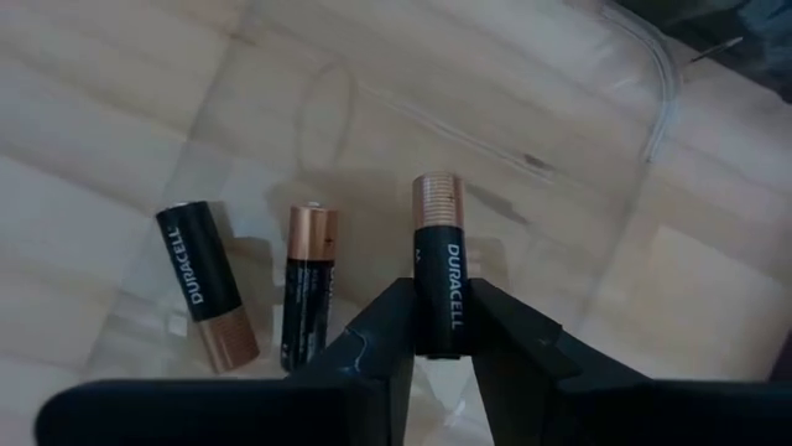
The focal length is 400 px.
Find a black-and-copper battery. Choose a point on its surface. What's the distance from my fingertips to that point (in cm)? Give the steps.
Where the fingertips would meet: pixel (438, 294), depth ≈ 10.9 cm
Black-and-copper battery: pixel (186, 221), depth ≈ 11.0 cm
Ahead = object depth − fingertip depth = 11.0 − 10.9 = 0.1 cm
Right of the fingertips ≈ -6.9 cm
Down from the fingertips ≈ -2.0 cm
Straight-line distance = √(ahead² + right² + down²) = √(0.1² + (-6.9)² + (-2.0)²) = 7.2 cm
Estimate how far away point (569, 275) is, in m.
0.140
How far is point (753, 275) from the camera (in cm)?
14.9
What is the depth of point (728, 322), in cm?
14.9
